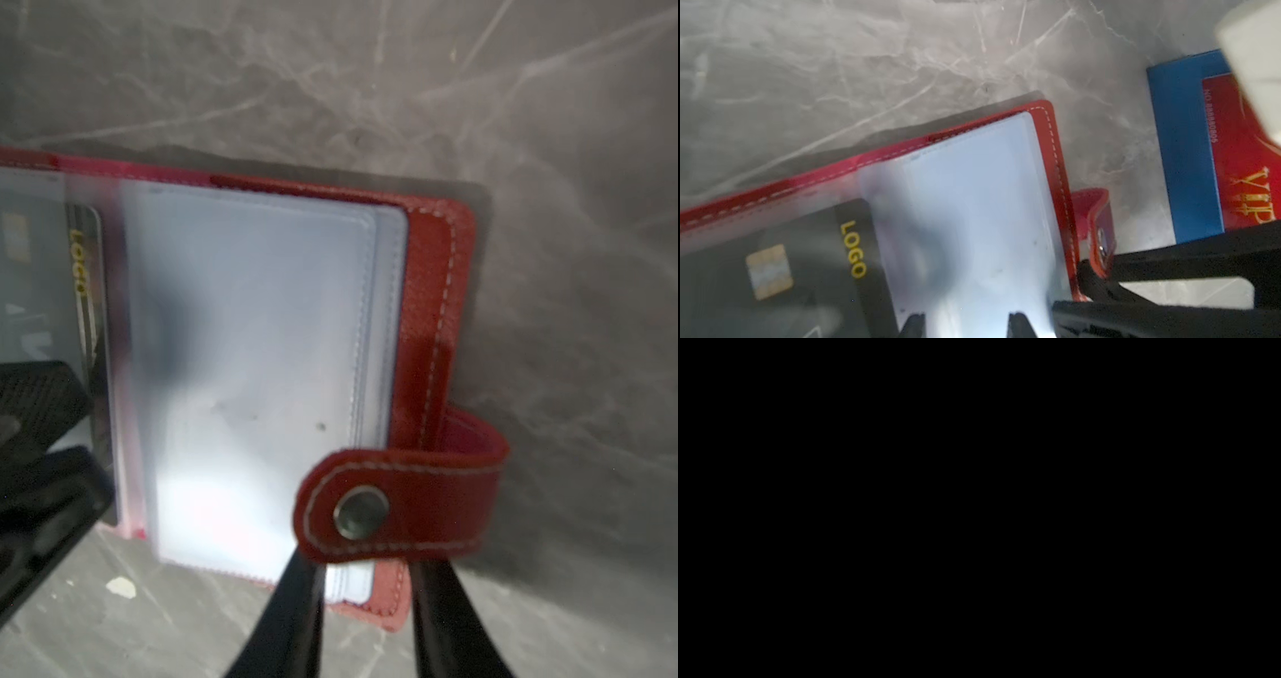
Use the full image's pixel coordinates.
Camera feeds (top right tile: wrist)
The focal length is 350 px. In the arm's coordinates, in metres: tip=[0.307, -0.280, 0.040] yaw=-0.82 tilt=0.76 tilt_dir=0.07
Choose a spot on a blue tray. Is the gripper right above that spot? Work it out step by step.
Blue tray: at (1184, 144)
Where the gripper would land: (933, 308)
Error right in the picture ≈ 0.140 m
Error up in the picture ≈ 0.054 m
Picture right, in the arm's axes = (cos(yaw), sin(yaw)) = (cos(-0.82), sin(-0.82)) = (0.682, -0.731)
Picture up, in the arm's axes = (-sin(yaw), cos(yaw)) = (0.731, 0.682)
Move = error right × picture right + error up × picture up = 0.140 × (0.682, -0.731) + 0.054 × (0.731, 0.682) = (0.135, -0.066) m
New position = tip + move = (0.307, -0.280) + (0.135, -0.066) = (0.442, -0.346) m
Distance to move = √(0.135² + (-0.066)²) = 0.150 m
Lined up (within 0.02 m)? 0.150 ≥ 0.02, so no
